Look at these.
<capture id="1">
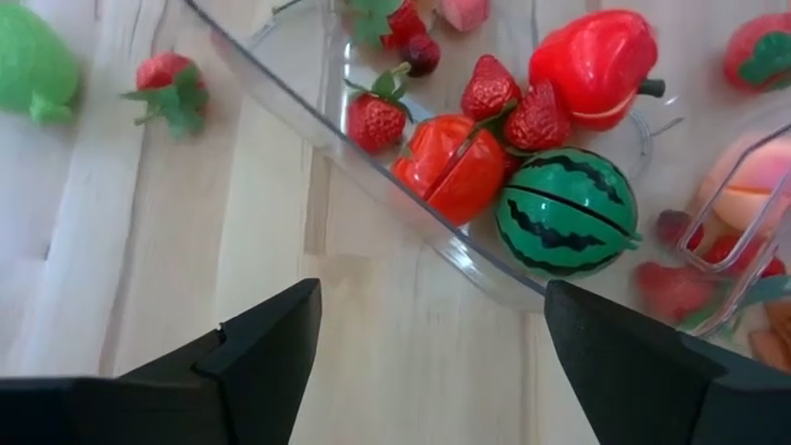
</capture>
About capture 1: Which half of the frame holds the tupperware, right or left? right
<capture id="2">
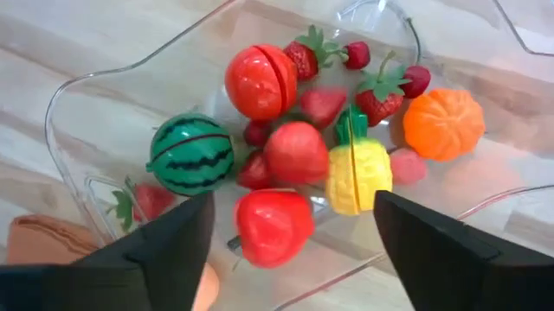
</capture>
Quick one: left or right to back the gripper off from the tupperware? right
